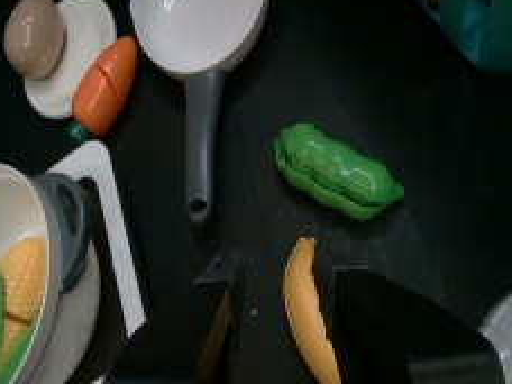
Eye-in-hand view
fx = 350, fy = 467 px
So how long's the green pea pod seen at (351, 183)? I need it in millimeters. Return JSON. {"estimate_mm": 86}
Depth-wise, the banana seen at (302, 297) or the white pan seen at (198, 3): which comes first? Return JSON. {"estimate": "banana"}
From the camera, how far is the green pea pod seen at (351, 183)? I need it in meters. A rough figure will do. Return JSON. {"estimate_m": 0.23}
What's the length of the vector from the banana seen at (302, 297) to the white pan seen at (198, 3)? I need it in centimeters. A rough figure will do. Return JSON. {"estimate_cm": 21}
